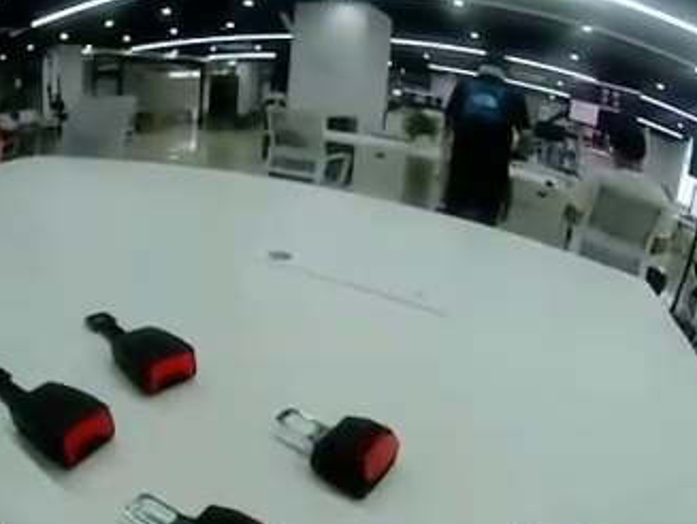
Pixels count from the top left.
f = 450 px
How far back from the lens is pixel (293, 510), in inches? ~9.7in
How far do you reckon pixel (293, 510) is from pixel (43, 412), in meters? ~0.183m
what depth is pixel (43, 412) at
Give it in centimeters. ~24.0cm
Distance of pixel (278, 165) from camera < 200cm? Nope
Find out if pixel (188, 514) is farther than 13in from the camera Nope
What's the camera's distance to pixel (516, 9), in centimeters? ~441.1cm
